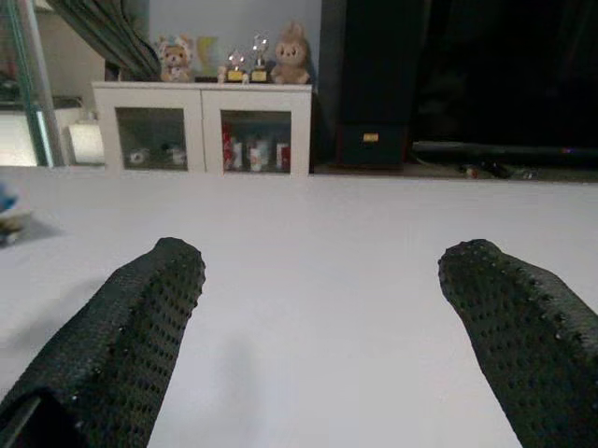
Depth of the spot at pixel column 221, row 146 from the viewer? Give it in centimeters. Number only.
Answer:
122
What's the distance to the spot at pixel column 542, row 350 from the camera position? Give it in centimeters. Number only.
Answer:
7
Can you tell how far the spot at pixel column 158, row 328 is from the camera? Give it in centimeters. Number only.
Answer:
8
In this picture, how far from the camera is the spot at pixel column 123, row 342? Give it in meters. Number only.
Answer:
0.06
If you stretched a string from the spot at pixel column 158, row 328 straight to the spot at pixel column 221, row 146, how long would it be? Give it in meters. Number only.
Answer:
1.20
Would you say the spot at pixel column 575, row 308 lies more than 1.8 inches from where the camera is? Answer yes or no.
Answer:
yes
